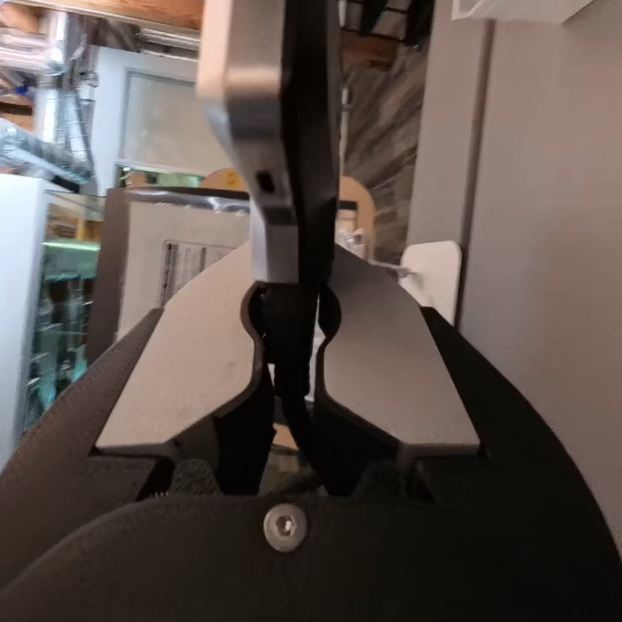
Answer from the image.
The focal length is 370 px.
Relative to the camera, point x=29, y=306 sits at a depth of 98.4 in.
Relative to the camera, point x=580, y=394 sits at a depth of 12.0 in.
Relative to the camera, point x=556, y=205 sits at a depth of 12.9 in.
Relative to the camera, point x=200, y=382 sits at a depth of 3.0 in.
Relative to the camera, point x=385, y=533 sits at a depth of 2.1 in.
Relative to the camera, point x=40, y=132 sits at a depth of 110.5 in.
